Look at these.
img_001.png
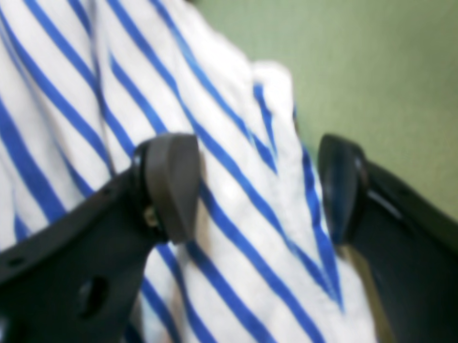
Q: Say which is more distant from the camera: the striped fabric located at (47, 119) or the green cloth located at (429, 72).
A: the striped fabric
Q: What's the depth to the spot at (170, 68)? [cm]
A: approx. 15.4cm
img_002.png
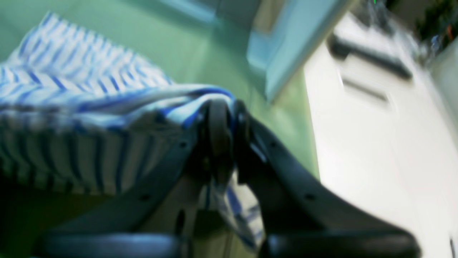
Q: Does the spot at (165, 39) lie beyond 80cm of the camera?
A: no
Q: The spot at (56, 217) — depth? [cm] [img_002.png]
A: approx. 22.8cm
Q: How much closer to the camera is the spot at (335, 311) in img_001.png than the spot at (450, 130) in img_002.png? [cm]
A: 64.8cm
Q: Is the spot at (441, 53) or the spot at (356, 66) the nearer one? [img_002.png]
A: the spot at (356, 66)
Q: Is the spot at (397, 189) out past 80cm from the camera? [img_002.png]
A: no
